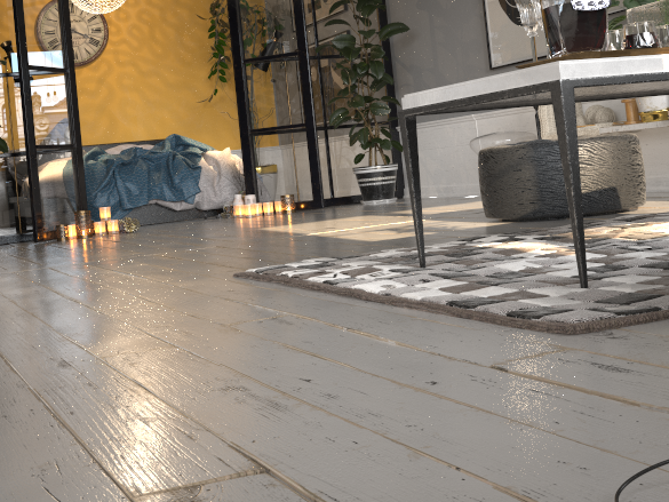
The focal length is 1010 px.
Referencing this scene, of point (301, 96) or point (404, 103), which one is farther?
point (301, 96)

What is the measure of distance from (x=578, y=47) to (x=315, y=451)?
142cm

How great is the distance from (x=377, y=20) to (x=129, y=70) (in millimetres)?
3046

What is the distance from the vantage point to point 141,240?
5981mm

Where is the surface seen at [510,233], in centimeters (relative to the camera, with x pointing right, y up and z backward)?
(64, 7, -372)

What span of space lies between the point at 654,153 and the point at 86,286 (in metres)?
3.59

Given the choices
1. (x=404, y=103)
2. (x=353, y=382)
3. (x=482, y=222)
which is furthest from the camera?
(x=482, y=222)

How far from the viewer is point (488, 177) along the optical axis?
4577 millimetres

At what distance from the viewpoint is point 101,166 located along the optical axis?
798 cm

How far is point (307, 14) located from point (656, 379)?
7.00 meters

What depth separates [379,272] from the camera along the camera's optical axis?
2.81 meters

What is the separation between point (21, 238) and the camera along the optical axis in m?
7.20

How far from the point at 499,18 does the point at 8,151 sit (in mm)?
3601

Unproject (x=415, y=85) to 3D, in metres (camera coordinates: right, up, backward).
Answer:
(0.66, 1.33, -8.10)

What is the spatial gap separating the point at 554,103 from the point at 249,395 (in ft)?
3.40

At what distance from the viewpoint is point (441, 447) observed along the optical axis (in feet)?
3.91

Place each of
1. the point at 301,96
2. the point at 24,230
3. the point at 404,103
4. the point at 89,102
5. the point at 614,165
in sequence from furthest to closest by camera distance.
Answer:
the point at 89,102
the point at 301,96
the point at 24,230
the point at 614,165
the point at 404,103

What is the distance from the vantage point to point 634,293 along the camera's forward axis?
2078 mm

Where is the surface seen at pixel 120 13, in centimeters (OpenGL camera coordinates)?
(-219, 242, -1008)

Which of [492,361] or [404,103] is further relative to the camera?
[404,103]

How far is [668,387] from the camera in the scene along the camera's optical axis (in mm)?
1376

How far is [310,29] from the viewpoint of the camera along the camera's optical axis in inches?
319

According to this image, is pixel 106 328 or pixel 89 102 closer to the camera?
pixel 106 328
